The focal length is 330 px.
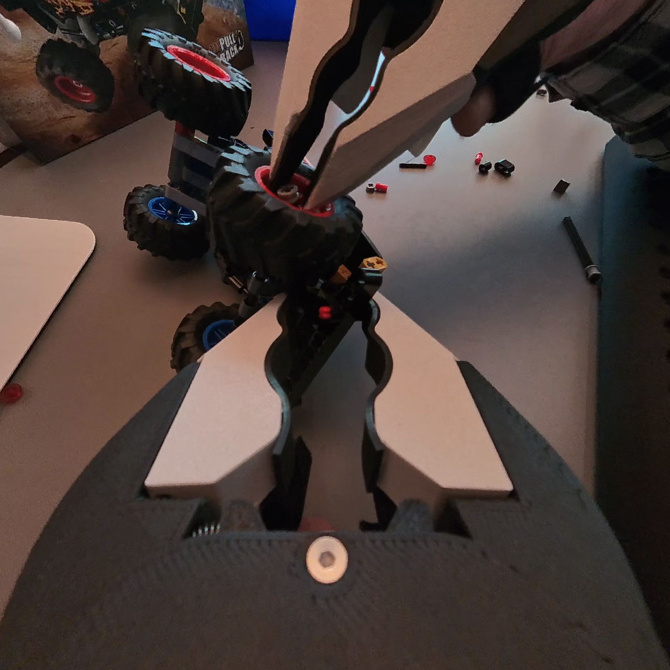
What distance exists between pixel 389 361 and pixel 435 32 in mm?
97

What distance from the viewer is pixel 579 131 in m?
0.322

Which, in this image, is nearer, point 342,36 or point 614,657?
point 614,657

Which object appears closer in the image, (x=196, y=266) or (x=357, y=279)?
(x=357, y=279)

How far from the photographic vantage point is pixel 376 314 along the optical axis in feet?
0.383

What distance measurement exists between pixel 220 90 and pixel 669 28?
8.13 inches

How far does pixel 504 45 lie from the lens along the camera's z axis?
0.306ft

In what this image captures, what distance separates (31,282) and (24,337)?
47 millimetres

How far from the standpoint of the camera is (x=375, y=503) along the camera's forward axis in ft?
0.541

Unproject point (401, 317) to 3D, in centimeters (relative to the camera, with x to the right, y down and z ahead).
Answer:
(2.3, -0.6, 11.4)

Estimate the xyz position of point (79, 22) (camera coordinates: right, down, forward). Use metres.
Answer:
(-0.206, -0.252, 0.259)

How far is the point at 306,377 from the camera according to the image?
0.481 ft

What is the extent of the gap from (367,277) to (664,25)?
0.179 m

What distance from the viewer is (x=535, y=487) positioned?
2.51 inches

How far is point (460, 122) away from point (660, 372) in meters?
0.168

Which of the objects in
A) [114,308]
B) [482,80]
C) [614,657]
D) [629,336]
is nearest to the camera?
[614,657]

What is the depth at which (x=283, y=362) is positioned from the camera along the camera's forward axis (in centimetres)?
10.7

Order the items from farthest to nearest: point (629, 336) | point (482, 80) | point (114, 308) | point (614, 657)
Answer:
point (114, 308)
point (629, 336)
point (482, 80)
point (614, 657)

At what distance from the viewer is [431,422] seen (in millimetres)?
76

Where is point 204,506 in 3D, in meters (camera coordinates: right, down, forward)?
(-0.024, 0.031, 0.062)

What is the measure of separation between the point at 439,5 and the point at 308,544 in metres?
0.138

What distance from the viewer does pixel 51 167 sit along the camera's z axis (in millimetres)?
294

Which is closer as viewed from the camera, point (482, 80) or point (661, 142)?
point (482, 80)
